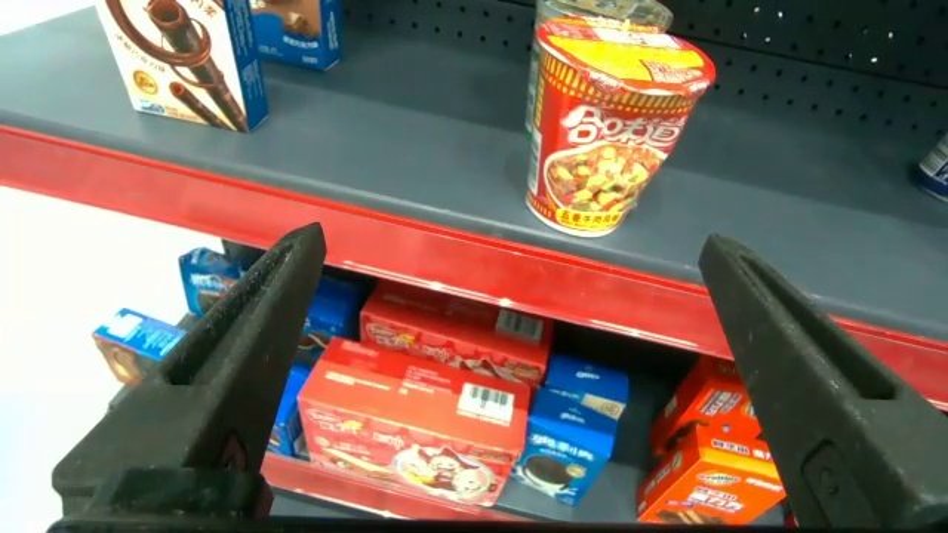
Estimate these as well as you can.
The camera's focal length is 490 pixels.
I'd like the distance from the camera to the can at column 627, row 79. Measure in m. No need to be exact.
Somewhere near 0.23 m.
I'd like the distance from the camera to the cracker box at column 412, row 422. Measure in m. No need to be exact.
Somewhere near 0.49 m.
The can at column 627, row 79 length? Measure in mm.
116 mm end to end.
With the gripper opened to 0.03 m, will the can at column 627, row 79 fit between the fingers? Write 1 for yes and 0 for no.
0
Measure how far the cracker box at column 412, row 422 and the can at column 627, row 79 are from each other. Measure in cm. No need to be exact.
It comes to 38 cm.
